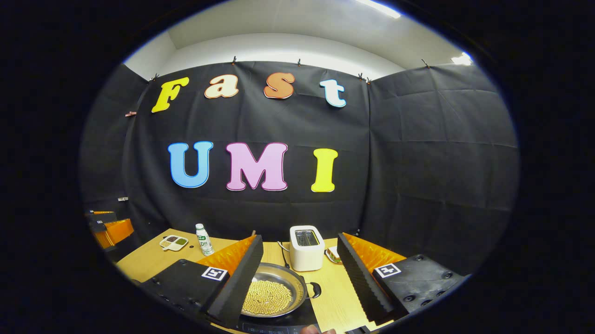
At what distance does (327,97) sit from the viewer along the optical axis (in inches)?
37.77

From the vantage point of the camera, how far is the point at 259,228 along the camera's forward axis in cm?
88.5

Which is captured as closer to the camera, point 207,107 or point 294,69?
point 207,107

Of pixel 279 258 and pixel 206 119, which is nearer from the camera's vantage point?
pixel 279 258

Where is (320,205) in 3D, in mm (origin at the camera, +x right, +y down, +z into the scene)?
(144, 258, 963)

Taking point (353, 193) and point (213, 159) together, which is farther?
point (353, 193)

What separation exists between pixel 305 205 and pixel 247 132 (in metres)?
0.636

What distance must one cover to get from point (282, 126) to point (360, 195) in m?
0.790

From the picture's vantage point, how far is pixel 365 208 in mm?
1035

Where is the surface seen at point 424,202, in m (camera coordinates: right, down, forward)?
(0.728, 0.206, 0.614)

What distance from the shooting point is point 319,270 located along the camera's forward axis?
1.610ft

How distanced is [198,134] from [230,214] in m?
0.610

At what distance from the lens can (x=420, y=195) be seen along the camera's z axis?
647mm

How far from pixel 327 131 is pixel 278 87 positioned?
0.498 m

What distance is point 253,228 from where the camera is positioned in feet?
2.877

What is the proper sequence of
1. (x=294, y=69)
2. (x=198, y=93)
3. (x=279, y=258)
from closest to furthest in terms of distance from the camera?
(x=279, y=258), (x=198, y=93), (x=294, y=69)

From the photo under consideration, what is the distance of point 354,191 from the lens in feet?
3.349

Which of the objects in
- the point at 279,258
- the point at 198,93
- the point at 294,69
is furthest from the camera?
the point at 294,69

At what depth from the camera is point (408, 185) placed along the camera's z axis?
0.736 m

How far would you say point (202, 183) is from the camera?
2.585ft

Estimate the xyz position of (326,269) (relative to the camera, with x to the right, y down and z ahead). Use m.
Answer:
(0.119, 0.472, 0.492)

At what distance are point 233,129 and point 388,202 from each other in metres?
1.145

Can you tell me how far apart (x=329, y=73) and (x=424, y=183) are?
3.771 feet
